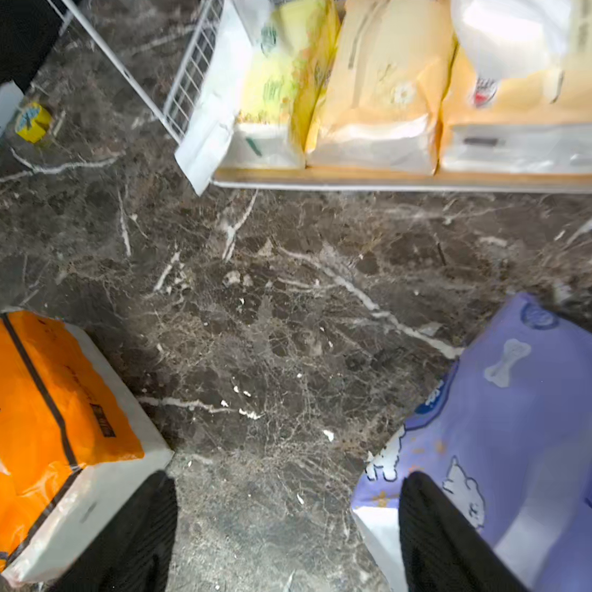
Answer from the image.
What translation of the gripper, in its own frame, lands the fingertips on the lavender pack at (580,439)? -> Right by 115 millimeters; down by 27 millimeters; forward by 38 millimeters.
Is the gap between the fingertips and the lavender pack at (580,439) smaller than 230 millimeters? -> Yes.
